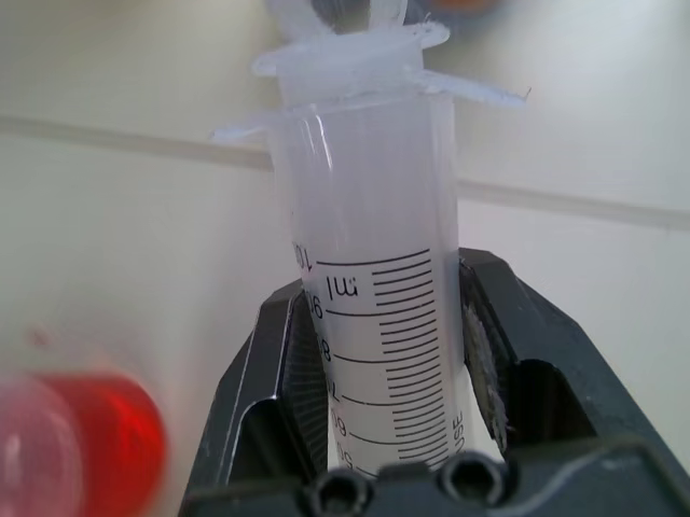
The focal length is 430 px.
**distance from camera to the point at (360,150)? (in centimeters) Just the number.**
7.0

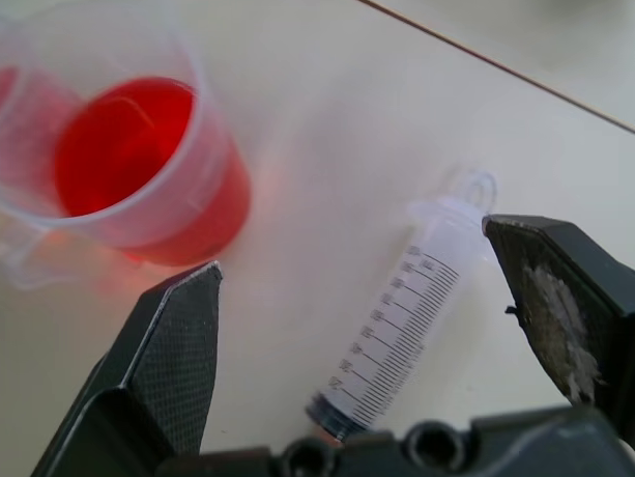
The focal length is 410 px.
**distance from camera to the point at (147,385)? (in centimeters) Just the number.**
6.3

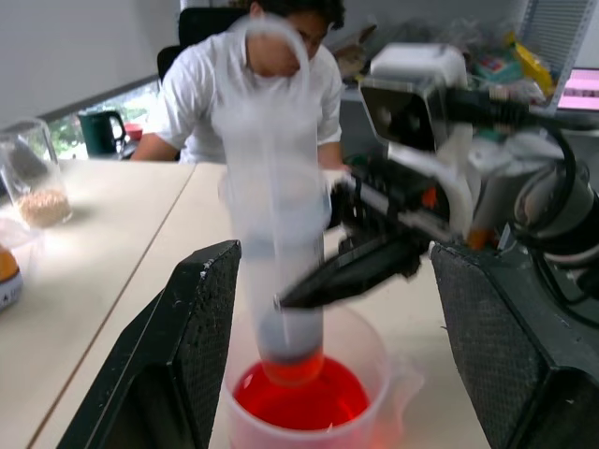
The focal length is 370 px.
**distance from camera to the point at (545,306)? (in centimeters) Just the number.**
6.5

